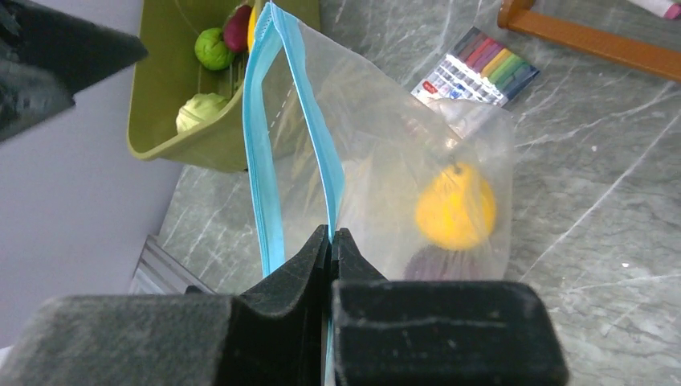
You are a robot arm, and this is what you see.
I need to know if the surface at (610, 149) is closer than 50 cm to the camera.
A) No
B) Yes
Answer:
B
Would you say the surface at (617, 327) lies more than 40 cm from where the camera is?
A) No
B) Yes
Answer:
A
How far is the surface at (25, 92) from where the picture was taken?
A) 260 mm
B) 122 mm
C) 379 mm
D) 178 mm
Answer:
B
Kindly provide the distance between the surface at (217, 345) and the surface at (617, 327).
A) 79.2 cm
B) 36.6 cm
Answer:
B
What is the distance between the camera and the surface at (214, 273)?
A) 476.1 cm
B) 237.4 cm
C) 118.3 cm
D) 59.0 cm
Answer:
D
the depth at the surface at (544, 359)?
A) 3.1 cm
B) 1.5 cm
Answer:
A
